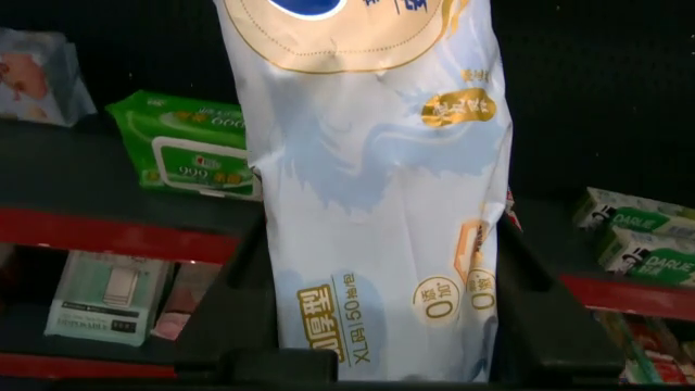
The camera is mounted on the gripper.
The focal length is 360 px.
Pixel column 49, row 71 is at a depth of 44.5 cm.
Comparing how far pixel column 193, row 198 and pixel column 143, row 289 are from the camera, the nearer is pixel column 193, row 198.
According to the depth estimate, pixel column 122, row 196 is 41.9 cm from the camera.
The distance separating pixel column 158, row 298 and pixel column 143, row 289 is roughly 3.3 cm.
